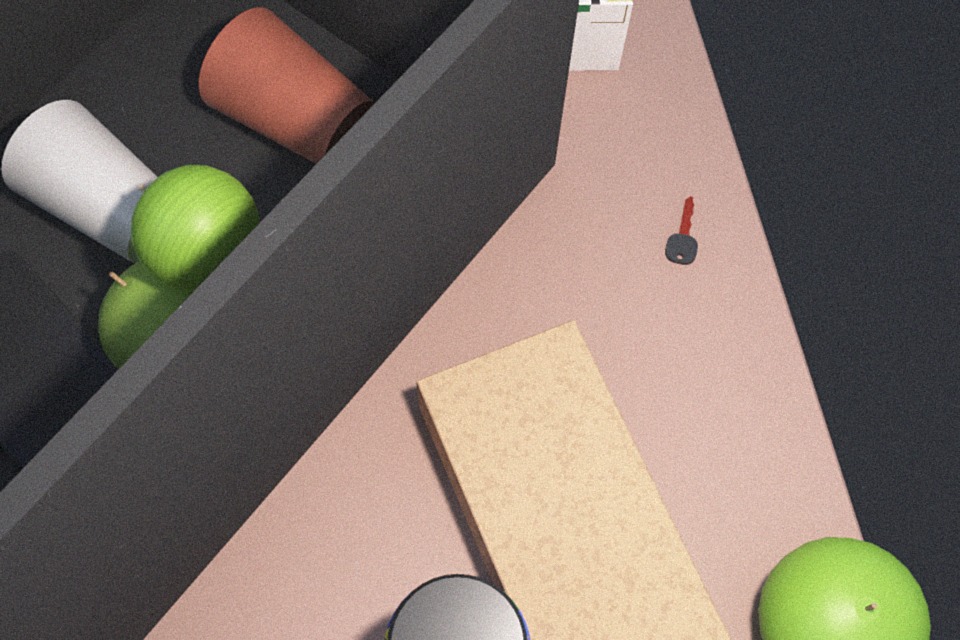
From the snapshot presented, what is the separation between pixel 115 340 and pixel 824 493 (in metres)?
0.398

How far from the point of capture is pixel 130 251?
0.638 metres

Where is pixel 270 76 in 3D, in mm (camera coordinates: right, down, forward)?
(-122, -142, 654)

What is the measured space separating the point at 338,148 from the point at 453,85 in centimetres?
6.5

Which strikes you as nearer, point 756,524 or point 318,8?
point 756,524

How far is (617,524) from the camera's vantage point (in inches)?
22.66

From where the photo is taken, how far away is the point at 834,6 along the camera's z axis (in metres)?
1.662

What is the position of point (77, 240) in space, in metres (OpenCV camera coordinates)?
(-0.245, -0.048, 0.682)

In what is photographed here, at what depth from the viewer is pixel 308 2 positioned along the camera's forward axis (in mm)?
730

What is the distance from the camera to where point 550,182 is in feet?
2.315

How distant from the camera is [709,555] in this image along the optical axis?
0.617m

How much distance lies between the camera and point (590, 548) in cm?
57.1

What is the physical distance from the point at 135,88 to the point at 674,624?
46.9 cm

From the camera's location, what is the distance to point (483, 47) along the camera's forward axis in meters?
0.494

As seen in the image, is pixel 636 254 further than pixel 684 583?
Yes

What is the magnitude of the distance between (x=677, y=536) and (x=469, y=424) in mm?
122

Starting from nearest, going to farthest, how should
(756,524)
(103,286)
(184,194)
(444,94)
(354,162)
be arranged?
(354,162) < (444,94) < (184,194) < (756,524) < (103,286)

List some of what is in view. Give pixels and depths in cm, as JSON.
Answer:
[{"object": "cup", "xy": [77, 173], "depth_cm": 63.2}]
